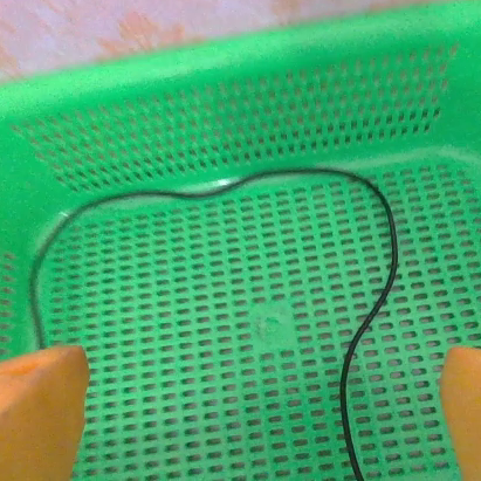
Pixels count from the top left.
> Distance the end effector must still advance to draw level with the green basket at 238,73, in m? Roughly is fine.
0.17 meters.
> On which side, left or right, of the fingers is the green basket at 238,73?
Left.
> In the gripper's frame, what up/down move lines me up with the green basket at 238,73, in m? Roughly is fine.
Up: 0.03 meters.
